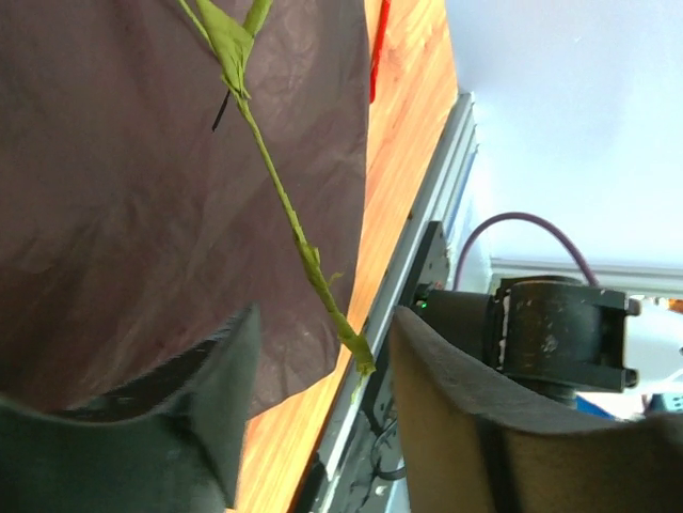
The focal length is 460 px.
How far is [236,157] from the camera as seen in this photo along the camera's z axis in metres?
0.178

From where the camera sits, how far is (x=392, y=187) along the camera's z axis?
0.347m

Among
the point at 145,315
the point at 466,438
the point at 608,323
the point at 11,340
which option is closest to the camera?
the point at 466,438

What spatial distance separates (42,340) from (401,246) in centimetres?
31.0

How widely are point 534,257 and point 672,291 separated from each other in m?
0.183

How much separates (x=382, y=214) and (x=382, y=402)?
13.4 cm

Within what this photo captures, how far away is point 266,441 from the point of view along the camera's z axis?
22.0 centimetres

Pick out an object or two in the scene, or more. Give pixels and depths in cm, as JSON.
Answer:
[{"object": "thin green stem", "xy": [289, 208], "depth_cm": 19.5}, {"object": "large dark maroon paper sheet", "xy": [28, 159], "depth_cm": 10.7}]

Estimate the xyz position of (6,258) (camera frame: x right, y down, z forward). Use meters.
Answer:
(-0.076, 0.000, 0.102)

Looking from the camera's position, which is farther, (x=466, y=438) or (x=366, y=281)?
(x=366, y=281)

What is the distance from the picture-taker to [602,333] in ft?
1.007

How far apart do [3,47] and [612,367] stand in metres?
0.342

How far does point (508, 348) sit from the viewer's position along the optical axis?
322 millimetres

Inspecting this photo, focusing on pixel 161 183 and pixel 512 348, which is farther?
pixel 512 348

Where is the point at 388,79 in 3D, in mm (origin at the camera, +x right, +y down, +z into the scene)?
(33, -125, 329)

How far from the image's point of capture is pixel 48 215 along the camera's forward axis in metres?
0.112

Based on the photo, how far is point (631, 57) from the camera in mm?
475

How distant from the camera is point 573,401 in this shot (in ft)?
1.024
